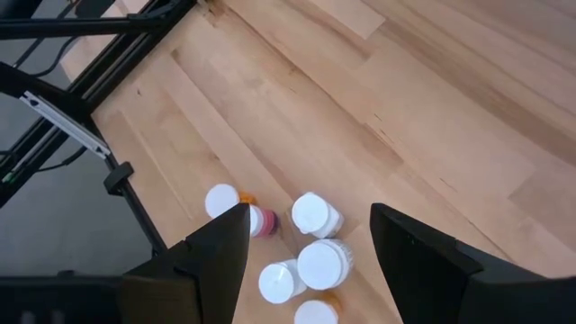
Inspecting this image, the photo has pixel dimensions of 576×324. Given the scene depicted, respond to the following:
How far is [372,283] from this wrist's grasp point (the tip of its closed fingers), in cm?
28.6

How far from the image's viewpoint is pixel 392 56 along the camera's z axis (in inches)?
16.00

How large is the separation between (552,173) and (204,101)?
1.563 feet

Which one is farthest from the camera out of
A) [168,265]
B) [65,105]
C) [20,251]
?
[20,251]

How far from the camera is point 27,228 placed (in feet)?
5.64

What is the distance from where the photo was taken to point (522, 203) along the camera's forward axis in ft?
1.05

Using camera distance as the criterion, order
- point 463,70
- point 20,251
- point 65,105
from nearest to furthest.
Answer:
point 463,70, point 65,105, point 20,251

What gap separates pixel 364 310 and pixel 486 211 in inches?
7.10

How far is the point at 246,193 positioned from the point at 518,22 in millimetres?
418

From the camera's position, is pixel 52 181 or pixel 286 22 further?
pixel 52 181

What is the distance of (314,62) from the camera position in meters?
0.44

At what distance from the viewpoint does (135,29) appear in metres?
0.51

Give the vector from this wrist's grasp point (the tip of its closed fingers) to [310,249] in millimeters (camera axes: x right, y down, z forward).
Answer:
(13, 65, 179)

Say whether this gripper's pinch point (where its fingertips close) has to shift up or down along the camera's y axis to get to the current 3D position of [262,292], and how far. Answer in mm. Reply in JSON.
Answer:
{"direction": "down", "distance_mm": 114}

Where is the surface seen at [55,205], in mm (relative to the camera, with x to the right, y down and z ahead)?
(-1343, 238, 1685)

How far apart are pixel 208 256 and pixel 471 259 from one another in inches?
2.31

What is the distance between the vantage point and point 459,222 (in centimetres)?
33.5

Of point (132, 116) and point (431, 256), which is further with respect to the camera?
point (132, 116)

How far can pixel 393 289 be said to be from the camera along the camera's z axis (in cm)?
9.0

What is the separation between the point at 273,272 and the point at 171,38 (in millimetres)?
474

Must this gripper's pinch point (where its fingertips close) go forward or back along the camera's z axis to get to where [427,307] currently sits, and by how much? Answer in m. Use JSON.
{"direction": "back", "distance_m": 0.037}

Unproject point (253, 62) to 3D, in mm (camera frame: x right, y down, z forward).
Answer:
(-54, -167, 478)

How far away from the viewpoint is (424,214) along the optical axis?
0.35 m

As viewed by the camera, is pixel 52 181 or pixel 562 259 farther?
pixel 52 181

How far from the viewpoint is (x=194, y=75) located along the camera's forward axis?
0.51m

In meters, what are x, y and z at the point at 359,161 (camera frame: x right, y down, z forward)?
(0.097, -0.004, 0.387)

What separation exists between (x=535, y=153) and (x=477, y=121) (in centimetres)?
6.8
